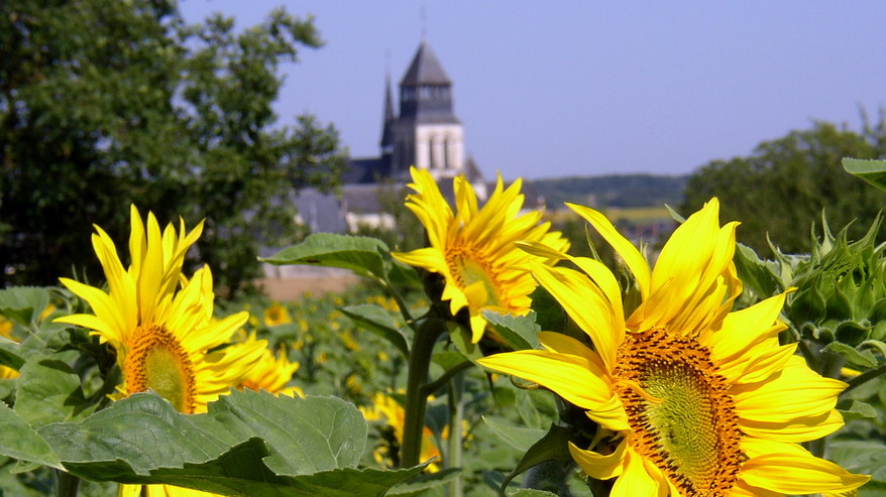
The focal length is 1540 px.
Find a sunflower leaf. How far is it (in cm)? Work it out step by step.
Location: (234, 452)
Edges: (40, 430), (422, 470)
Span in the image = sqrt((422 - 40)^2 + (470 - 430)^2) = 384 px
Actual span: about 19.6 cm
Distance from the camera = focal length * actual span / span in the image = 1540 * 19.6 / 384 = 78.6 cm
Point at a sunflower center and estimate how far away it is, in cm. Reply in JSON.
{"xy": [680, 413], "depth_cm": 86.5}
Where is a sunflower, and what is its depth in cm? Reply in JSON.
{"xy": [694, 417], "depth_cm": 86.7}
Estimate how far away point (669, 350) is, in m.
0.864
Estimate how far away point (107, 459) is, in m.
0.760
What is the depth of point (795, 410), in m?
0.872
